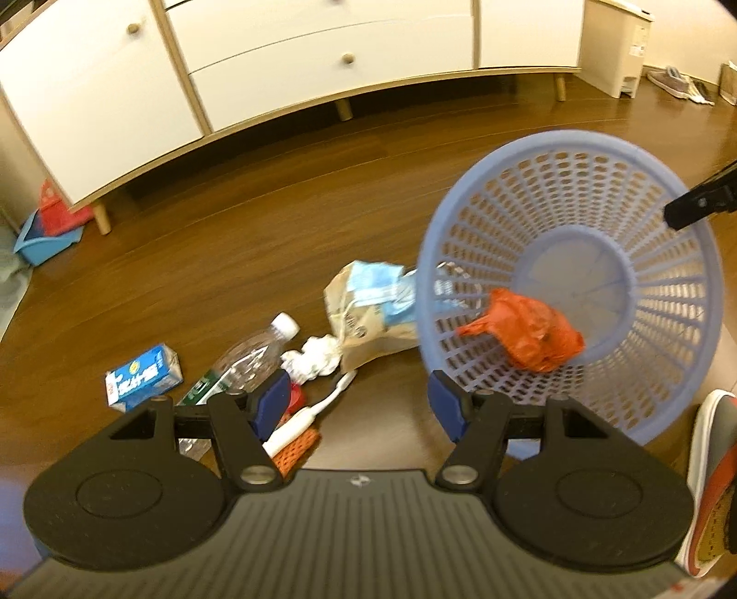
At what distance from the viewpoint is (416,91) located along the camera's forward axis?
859 millimetres

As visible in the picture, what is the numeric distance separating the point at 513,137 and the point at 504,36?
0.871ft

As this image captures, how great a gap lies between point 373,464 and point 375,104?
0.86 metres

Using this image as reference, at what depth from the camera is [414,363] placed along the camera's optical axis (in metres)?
0.41

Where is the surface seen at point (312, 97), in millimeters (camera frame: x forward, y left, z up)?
(620, 104, 410)

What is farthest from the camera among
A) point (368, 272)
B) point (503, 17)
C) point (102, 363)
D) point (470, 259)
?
point (503, 17)

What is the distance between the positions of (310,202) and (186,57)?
1.265 feet

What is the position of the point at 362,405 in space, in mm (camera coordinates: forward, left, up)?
(387, 1, -129)

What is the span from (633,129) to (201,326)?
124.5 cm

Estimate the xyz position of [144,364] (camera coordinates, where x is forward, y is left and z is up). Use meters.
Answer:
(0.401, 0.305, -0.096)

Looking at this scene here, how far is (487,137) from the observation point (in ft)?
2.28

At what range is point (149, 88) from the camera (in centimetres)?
46.3

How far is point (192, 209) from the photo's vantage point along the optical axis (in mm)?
657

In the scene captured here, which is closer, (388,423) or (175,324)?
(388,423)

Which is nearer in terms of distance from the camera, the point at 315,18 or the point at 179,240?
the point at 315,18

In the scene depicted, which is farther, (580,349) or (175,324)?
(175,324)

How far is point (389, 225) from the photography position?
0.56 metres

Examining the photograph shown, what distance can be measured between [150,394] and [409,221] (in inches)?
19.09

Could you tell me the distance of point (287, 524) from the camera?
0.05m

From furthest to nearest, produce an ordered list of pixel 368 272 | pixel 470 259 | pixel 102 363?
pixel 102 363 → pixel 368 272 → pixel 470 259

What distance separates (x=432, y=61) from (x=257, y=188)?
0.48 meters

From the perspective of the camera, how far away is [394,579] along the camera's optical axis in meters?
0.04

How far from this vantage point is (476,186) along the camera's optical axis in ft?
0.83
